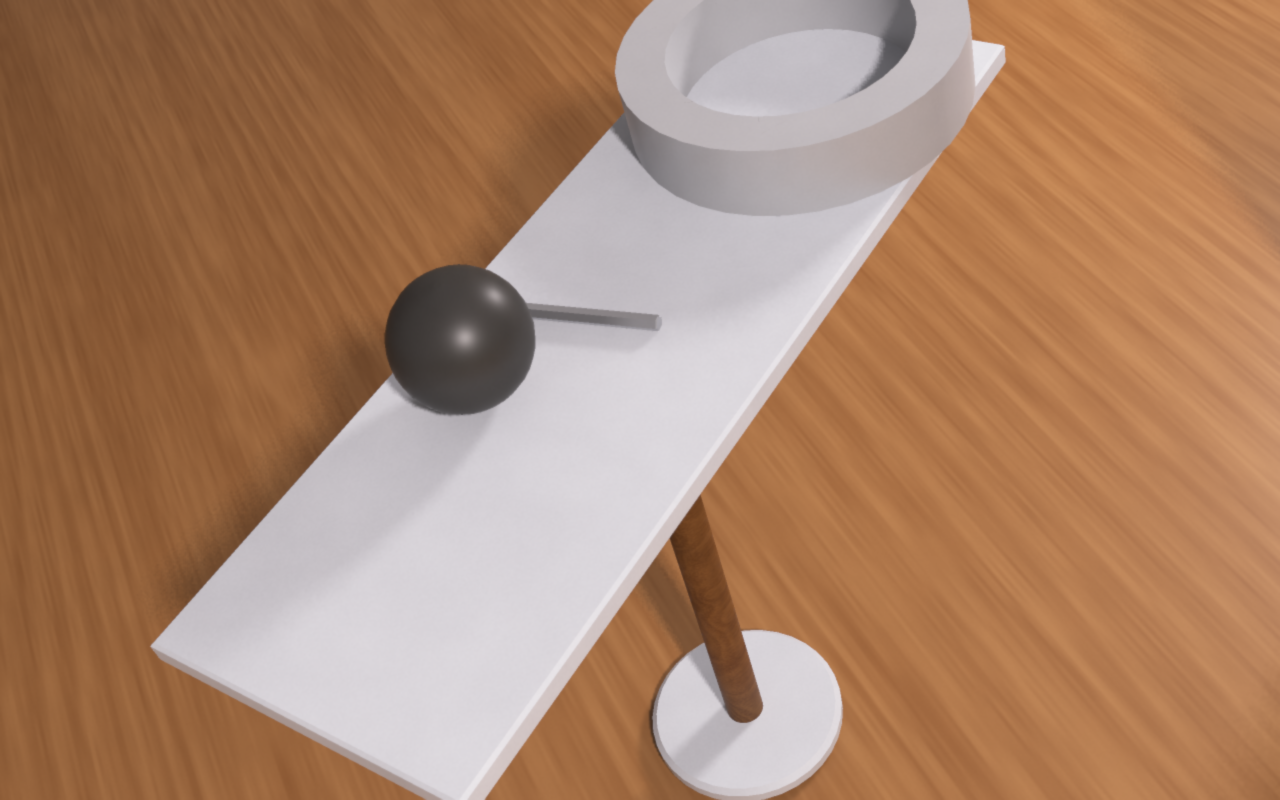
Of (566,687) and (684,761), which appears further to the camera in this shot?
(566,687)

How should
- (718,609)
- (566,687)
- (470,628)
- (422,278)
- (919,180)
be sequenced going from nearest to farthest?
1. (470,628)
2. (422,278)
3. (919,180)
4. (718,609)
5. (566,687)

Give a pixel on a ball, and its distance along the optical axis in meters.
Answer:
(460, 339), 0.397 meters

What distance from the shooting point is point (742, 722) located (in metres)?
0.582

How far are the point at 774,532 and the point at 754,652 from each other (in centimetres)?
6.5

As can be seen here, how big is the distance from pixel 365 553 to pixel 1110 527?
0.334 metres

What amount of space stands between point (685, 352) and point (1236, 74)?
18.97 inches

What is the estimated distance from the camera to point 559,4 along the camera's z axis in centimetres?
96.4

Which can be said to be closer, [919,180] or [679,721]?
[919,180]

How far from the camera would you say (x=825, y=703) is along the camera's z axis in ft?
1.905

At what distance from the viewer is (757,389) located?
16.12 inches

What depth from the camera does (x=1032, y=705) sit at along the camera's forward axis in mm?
571

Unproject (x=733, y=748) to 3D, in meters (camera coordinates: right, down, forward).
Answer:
(0.034, 0.128, 0.576)

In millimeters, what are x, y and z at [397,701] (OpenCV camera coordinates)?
(-57, 70, 366)

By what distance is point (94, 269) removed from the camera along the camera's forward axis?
0.882 metres

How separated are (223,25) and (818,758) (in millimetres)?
691

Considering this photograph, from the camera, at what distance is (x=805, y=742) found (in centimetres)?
57.1

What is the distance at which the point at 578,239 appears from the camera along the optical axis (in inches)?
18.34
